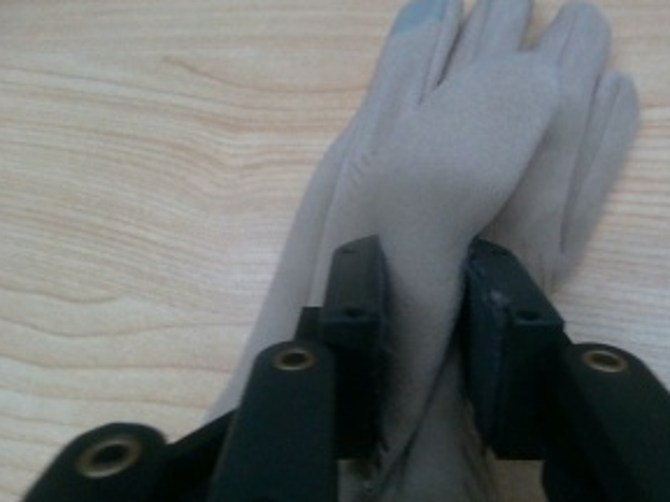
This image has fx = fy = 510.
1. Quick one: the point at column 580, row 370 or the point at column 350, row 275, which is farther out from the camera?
Comparing the point at column 580, row 370 and the point at column 350, row 275, the more distant object is the point at column 350, row 275.
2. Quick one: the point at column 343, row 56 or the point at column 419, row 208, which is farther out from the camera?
Comparing the point at column 343, row 56 and the point at column 419, row 208, the more distant object is the point at column 343, row 56.
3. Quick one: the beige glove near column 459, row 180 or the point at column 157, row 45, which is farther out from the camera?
Comparing the beige glove near column 459, row 180 and the point at column 157, row 45, the more distant object is the point at column 157, row 45.
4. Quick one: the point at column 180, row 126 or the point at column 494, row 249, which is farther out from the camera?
Comparing the point at column 180, row 126 and the point at column 494, row 249, the more distant object is the point at column 180, row 126.
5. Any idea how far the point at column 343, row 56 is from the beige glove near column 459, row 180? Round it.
distance from the point at column 343, row 56 to the beige glove near column 459, row 180 is roughly 10 centimetres
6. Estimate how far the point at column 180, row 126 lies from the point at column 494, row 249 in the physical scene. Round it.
The distance separating the point at column 494, row 249 and the point at column 180, row 126 is roughly 12 centimetres.
